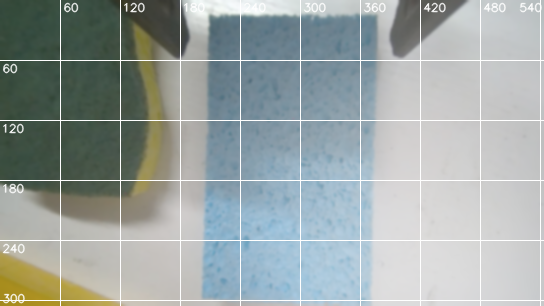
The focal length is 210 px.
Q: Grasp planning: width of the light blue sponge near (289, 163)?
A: Around 7.3 cm across.
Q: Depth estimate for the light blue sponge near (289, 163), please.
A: 9.2 cm from the camera.
